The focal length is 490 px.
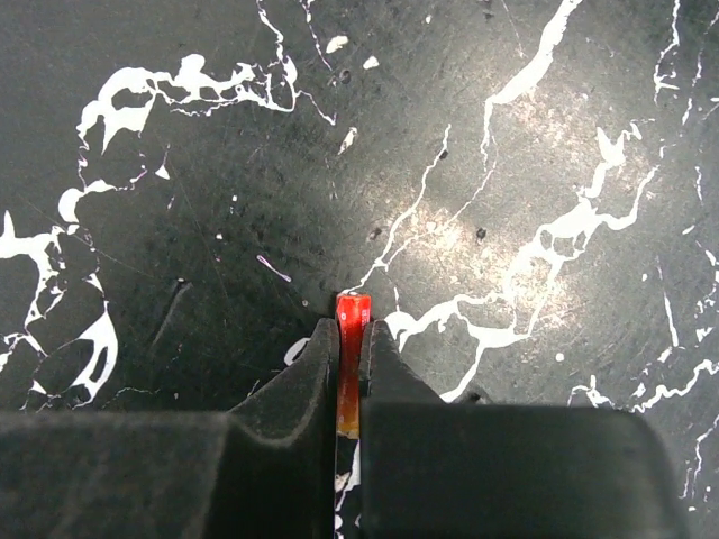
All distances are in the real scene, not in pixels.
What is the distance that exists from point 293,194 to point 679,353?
140 mm

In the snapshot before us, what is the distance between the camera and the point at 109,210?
0.484 ft

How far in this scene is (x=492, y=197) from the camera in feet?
0.51

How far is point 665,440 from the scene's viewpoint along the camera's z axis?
163 millimetres

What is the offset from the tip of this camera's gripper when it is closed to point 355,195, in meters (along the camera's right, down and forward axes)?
(0.000, -0.042, 0.002)

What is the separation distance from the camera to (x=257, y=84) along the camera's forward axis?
0.15 m

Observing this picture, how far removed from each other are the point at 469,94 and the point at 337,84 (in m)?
0.04

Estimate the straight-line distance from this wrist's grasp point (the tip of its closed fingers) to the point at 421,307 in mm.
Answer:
23

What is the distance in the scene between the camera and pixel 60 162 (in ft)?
0.48

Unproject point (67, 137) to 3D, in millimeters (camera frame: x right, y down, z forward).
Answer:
(-85, -39, 146)

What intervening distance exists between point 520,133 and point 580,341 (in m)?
0.07

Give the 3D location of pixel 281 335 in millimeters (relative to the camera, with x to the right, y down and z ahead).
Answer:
(-24, 20, 153)

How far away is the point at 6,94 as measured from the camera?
0.472 ft

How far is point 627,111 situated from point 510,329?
8.1 centimetres

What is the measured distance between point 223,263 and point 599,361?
4.99 inches

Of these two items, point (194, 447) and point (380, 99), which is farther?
point (380, 99)

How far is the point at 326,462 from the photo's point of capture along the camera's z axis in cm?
8.3

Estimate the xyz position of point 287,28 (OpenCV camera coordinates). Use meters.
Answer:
(-0.022, -0.072, 0.147)

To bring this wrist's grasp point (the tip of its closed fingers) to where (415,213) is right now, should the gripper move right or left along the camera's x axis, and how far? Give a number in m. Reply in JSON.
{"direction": "right", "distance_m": 0.019}

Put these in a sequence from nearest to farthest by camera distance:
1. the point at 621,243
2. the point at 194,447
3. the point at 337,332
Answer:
the point at 194,447 → the point at 337,332 → the point at 621,243

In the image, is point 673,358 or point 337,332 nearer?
point 337,332

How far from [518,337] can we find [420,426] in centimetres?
13.4

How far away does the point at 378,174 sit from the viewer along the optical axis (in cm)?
15.1

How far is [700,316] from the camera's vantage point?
0.16 m

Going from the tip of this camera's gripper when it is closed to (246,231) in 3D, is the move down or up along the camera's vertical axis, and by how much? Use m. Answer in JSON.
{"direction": "up", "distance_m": 0.031}

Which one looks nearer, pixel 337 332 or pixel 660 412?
pixel 337 332

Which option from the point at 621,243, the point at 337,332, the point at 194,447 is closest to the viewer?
the point at 194,447
